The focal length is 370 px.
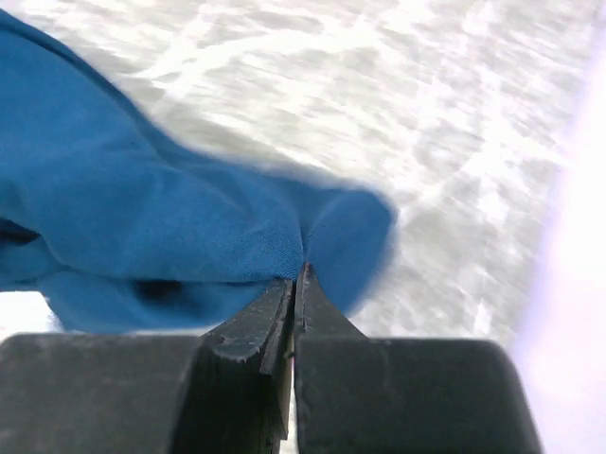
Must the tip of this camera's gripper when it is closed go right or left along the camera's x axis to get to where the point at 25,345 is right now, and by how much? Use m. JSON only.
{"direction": "left", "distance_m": 0.021}

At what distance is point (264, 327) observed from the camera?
0.083 metres

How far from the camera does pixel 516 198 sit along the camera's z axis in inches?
15.24

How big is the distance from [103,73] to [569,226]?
1.543ft

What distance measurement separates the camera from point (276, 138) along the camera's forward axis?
33.2 centimetres

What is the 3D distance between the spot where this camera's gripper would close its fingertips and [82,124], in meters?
0.149

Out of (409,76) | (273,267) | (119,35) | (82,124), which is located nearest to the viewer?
(273,267)

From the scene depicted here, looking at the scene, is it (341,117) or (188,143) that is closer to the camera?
(188,143)

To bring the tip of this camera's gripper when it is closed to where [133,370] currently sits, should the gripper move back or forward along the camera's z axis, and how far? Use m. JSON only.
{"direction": "back", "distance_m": 0.117}

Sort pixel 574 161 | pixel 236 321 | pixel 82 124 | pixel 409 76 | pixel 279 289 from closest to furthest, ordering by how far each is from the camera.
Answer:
pixel 236 321 → pixel 279 289 → pixel 82 124 → pixel 409 76 → pixel 574 161

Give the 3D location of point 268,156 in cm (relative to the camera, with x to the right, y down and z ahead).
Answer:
(-3.7, -6.1, 32.9)

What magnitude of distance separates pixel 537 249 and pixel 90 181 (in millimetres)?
410

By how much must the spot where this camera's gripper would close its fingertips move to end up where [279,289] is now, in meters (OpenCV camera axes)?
(-0.004, 0.001, -0.038)

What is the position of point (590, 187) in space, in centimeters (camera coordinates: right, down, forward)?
(29.5, -4.0, 38.7)

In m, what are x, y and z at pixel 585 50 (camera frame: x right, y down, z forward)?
(0.309, -0.196, 0.412)

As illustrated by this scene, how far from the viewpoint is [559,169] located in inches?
15.76

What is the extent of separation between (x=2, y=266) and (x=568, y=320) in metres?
0.457

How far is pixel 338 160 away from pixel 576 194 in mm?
268

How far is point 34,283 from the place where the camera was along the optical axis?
0.214m

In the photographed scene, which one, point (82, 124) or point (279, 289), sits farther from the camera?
point (82, 124)

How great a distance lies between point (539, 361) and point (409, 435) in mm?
421

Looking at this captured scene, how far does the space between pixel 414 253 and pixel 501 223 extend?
10.4cm

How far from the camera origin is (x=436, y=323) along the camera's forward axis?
1.187 feet

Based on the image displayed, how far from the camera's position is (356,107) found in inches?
13.76

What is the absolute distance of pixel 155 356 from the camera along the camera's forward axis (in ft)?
0.108

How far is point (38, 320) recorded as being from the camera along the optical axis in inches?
11.23

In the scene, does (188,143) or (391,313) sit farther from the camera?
(391,313)
